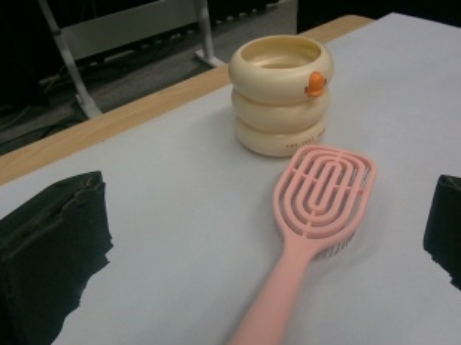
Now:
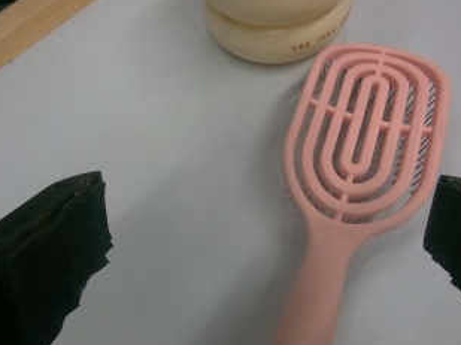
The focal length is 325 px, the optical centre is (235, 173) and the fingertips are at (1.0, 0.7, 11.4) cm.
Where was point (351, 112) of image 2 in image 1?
[316, 179]
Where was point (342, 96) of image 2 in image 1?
[312, 170]
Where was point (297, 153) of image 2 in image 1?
[281, 197]
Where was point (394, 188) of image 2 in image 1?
[338, 219]
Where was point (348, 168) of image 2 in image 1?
[312, 206]
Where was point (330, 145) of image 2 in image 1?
[302, 194]
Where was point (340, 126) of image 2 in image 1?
[309, 185]
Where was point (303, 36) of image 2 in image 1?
[293, 140]
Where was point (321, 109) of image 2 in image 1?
[298, 174]
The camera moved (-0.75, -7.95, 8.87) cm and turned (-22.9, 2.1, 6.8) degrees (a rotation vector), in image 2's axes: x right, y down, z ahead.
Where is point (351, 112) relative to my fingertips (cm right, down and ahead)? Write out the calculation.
Match in image 1: (316, 179)
Lens distortion: small
Without the rotation = (316, 179) rotated by (22.9, -2.1, -6.8) degrees = (301, 33)
Parallax in y = 33 - 112 = -79 px
Pixels from centre = 33 - 173 = -140 px
Depth = (focal length * move down - pixels from centre * move ahead) / parallax = (325 * (-7.95) - (-140) * 8.87) / (-79) = (-2583.75 - (-1241.8)) / (-79) = -1341.95 / (-79) = 17.0 cm
Right of the camera = (x - centre x) * depth / focal length = (351 - 235) * 17.0 / 325 = 6.1 cm
Down from the camera = (y - centre y) * depth / focal length = (112 - 173) * 17.0 / 325 = -3.2 cm
Offset = (right, down, depth) - fingertips = (6.1, -3.2, 17.0) - (1.0, 0.7, 11.4) = (5.1, -3.9, 5.6) cm
If I closed now, would that point be between the fingertips? no
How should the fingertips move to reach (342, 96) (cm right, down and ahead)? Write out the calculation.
Match in image 1: (312, 170)
Lens distortion: small
Without the rotation = (312, 170) rotated by (22.9, -2.1, -6.8) degrees = (297, 23)
Parallax in y = 23 - 96 = -73 px
Pixels from centre = 23 - 173 = -150 px
Depth = (focal length * move down - pixels from centre * move ahead) / parallax = (325 * (-7.95) - (-150) * 8.87) / (-73) = (-2583.75 - (-1330.5)) / (-73) = -1253.25 / (-73) = 17.2 cm
Right of the camera = (x - centre x) * depth / focal length = (342 - 235) * 17.2 / 325 = 5.7 cm
Down from the camera = (y - centre y) * depth / focal length = (96 - 173) * 17.2 / 325 = -4.1 cm
Offset = (right, down, depth) - fingertips = (5.7, -4.1, 17.2) - (1.0, 0.7, 11.4) = (4.7, -4.8, 5.8) cm
If I closed now, would that point be between the fingertips? no
